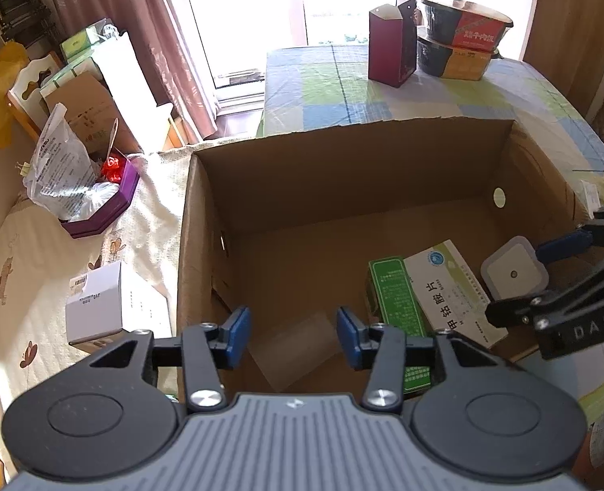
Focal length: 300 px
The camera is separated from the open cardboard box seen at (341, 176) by 278 mm.
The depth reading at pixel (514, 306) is 136 mm.
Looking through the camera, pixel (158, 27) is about 983 mm away.
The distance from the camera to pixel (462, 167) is 289 mm.
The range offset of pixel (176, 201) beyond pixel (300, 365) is 496 mm.
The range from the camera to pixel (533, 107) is 457 mm.
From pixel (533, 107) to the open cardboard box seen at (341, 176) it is 558 mm.
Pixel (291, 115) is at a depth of 450 mm.
